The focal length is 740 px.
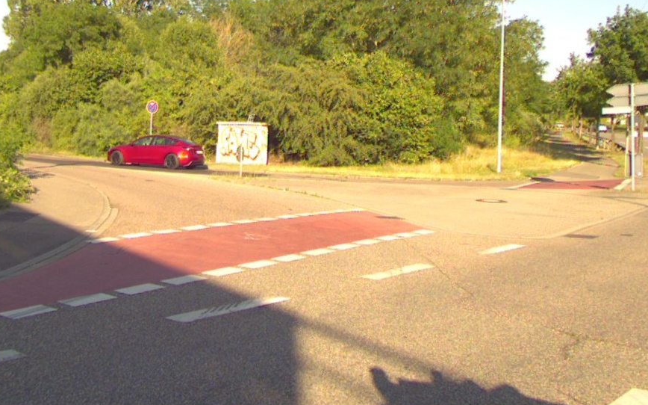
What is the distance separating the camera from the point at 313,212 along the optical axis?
599 inches

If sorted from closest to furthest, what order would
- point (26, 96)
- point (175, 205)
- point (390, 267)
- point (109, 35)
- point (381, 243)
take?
point (390, 267)
point (381, 243)
point (175, 205)
point (26, 96)
point (109, 35)

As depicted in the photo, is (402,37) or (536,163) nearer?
(536,163)

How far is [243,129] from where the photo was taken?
37.1 meters

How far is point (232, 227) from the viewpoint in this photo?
12.3m

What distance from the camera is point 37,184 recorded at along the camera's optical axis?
16.9m

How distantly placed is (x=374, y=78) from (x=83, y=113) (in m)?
16.6

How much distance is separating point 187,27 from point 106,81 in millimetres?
6082

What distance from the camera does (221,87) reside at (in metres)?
38.8

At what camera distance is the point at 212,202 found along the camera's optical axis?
53.2 feet

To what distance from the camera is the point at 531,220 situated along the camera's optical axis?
15.3 m

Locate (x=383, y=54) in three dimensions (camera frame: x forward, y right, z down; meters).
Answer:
(40.07, 3.01, -7.55)

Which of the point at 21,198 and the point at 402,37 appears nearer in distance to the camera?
the point at 21,198

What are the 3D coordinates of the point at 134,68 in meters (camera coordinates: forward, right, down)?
(44.23, -11.66, -7.94)

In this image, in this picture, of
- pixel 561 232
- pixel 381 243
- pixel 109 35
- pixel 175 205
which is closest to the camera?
pixel 381 243

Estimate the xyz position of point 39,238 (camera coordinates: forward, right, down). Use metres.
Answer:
(10.06, -4.03, 0.52)

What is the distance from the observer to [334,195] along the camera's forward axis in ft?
64.9

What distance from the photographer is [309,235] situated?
1193 centimetres

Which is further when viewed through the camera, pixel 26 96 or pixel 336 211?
pixel 26 96

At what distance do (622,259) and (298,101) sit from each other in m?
26.7

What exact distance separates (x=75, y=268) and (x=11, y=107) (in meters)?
43.0

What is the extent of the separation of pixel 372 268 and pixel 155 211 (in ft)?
19.6

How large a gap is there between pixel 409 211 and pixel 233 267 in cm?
810
